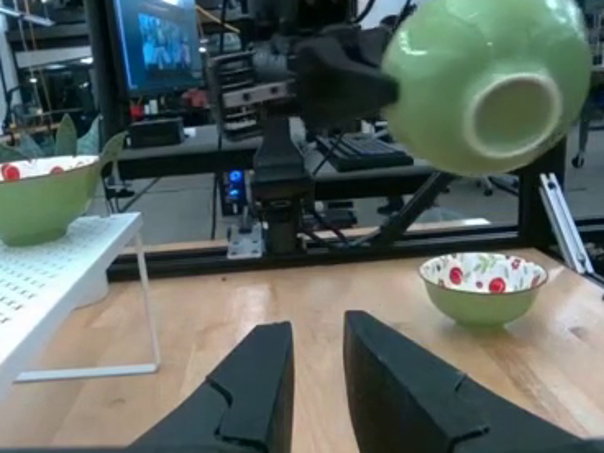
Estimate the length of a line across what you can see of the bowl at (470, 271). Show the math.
True span ≈ 9.8 cm
Edges: (427, 289), (539, 289)
Span in pixels = 539 − 427 = 112 px
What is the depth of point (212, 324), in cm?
60.0
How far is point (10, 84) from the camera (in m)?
4.445
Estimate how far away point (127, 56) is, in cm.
102.0
